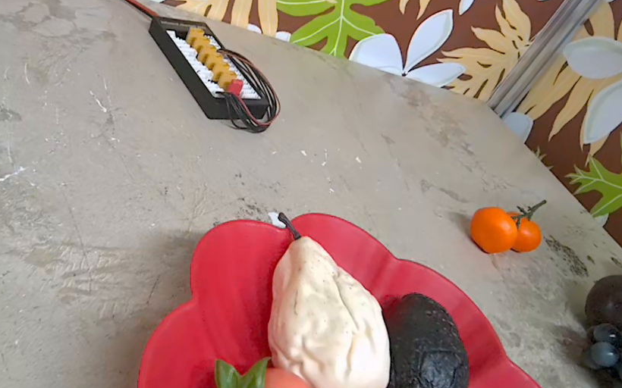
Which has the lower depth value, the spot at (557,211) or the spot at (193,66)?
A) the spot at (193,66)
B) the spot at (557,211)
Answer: A
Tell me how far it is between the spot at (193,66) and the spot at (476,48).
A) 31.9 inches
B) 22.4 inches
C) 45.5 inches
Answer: B
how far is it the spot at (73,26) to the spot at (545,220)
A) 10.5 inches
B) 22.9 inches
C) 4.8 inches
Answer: B
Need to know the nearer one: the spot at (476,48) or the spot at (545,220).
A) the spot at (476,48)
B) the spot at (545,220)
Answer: B
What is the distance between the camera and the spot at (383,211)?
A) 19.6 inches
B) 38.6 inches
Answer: A
